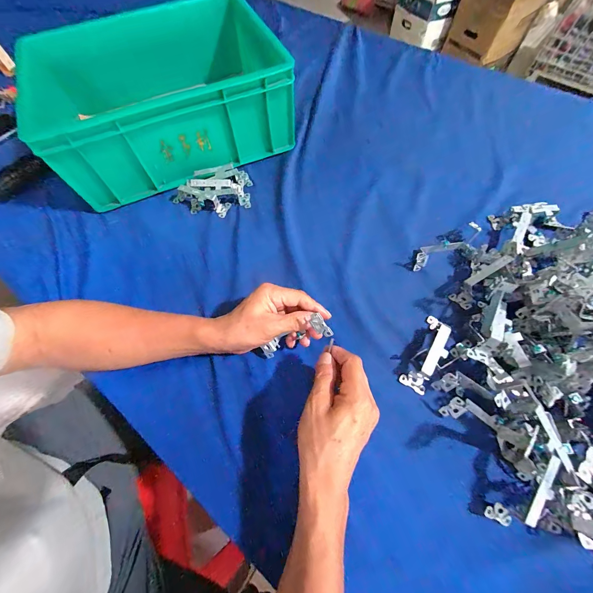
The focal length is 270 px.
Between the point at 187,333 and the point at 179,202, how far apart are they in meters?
0.279

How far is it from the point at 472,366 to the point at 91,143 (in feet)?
1.987

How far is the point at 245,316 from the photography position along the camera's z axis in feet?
1.057

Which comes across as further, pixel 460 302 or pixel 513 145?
pixel 513 145

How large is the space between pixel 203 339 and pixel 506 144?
647mm

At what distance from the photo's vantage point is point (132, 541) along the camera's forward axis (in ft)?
1.271

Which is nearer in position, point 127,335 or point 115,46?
point 127,335

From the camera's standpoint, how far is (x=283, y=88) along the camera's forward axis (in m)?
0.440

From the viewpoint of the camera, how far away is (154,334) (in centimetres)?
33.3

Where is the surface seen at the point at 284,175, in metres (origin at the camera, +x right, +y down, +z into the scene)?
(-0.024, -0.238, 0.538)

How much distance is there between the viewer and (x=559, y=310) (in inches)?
12.58

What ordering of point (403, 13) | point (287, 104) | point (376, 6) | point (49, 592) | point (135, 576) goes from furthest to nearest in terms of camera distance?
point (376, 6), point (403, 13), point (287, 104), point (135, 576), point (49, 592)

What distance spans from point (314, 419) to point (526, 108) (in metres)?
0.688

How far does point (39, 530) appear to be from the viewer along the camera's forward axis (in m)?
0.235

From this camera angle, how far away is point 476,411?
1.093ft

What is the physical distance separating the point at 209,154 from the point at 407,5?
204.2cm

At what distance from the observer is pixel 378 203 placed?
0.527 metres

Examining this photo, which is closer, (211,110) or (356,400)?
(356,400)

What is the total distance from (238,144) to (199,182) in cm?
10.0

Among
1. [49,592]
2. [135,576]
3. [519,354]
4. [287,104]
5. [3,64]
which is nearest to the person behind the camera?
[49,592]

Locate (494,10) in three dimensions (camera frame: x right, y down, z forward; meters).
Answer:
(1.031, -1.488, 1.422)

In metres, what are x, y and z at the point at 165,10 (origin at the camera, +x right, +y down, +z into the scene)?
(-0.238, -0.518, 0.496)

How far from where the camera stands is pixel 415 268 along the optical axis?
16.53 inches
